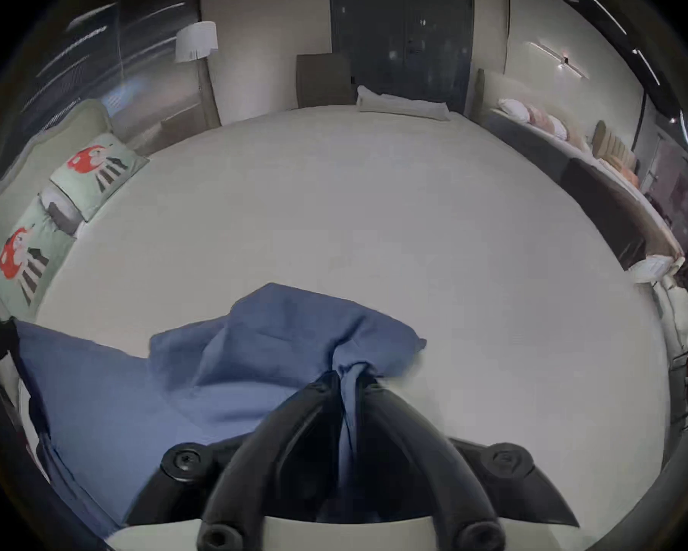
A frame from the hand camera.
- closer: point (288, 162) or point (216, 388): point (216, 388)
- sensor-to-point (295, 240) distance (centimeters): 19.9
- distance from camera to point (284, 341) (centimeters): 11.8
- lens-to-point (303, 405) distance (centimeters): 7.6
- point (315, 155) to point (303, 405) dist (centimeters): 36.4
- larger camera distance point (181, 297) or point (315, 155): point (315, 155)
- real distance point (284, 341) to point (288, 162) (centimeters): 30.8
